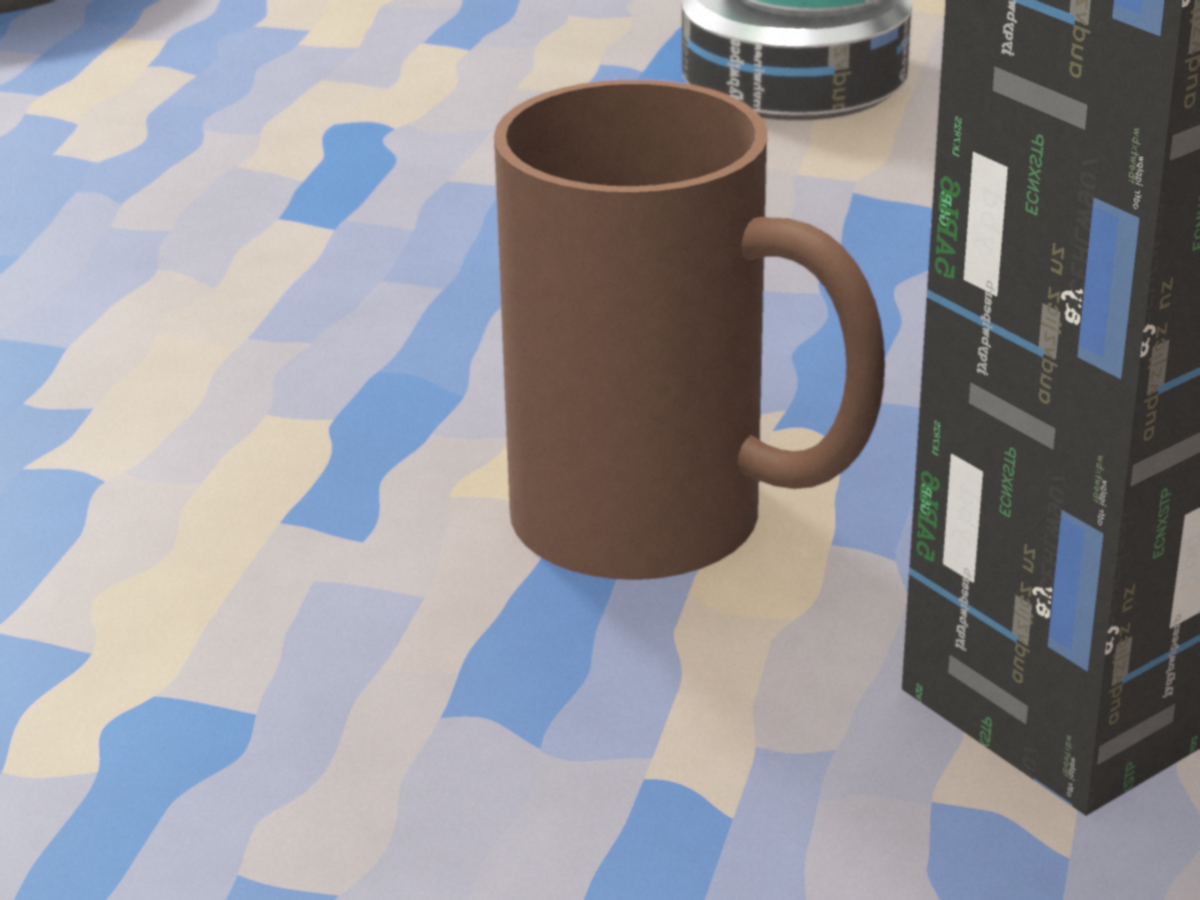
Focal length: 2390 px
**Given the can at (797, 57) and the mug at (653, 327), return the one closer to the camera.**
the mug

**Estimate the distance from the camera to the surface at (1014, 410). (Unit: centimetres)**
51.1 cm

**The surface at (682, 223) or the surface at (937, 17): which one is nearer the camera?**
the surface at (682, 223)

